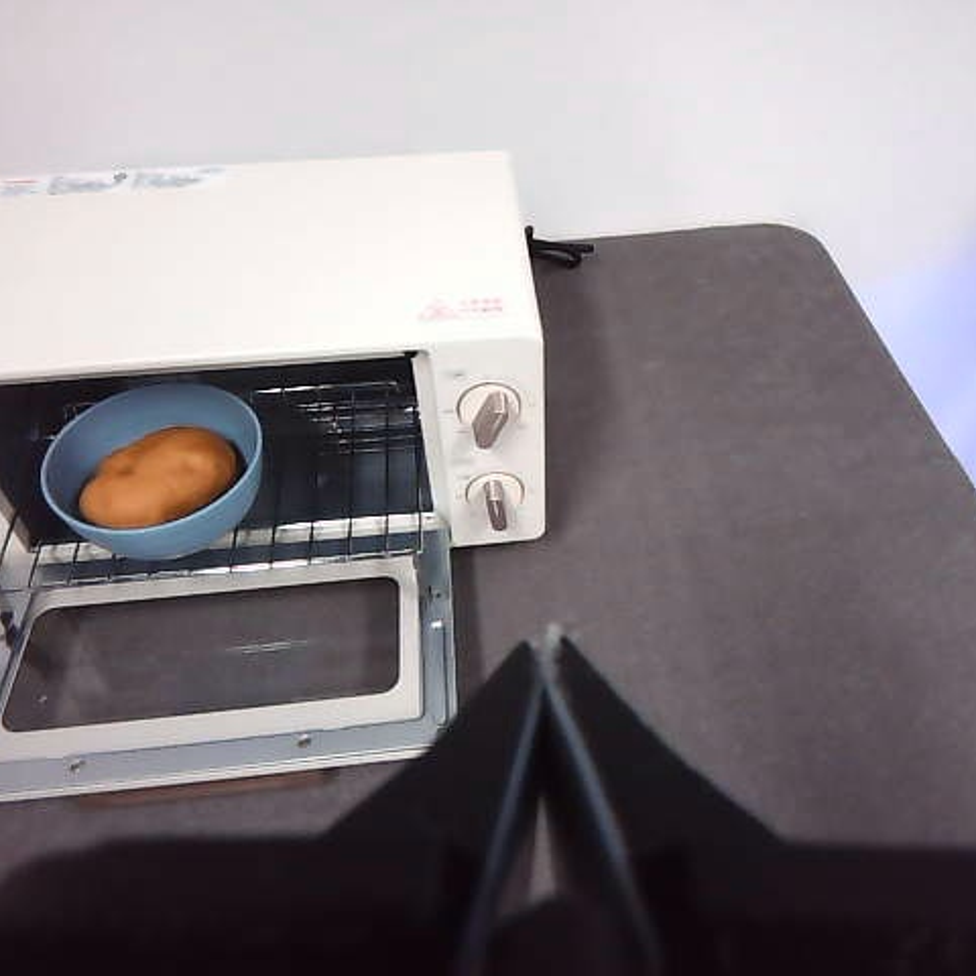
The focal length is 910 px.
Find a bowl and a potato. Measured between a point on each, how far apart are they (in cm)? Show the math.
Bowl: at (216, 513), depth ~ 51.4 cm
Potato: at (159, 470), depth ~ 51.3 cm
Gap across the image ~ 3.9 cm
Depth gap = 51.4 - 51.3 = 0.1 cm
Distance = sqrt(gap across the image**2 + depth gap**2) = sqrt(3.9**2 + 0.1**2) = 3.9 cm
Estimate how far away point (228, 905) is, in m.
0.053
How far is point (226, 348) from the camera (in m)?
0.485
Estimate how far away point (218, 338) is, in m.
0.490
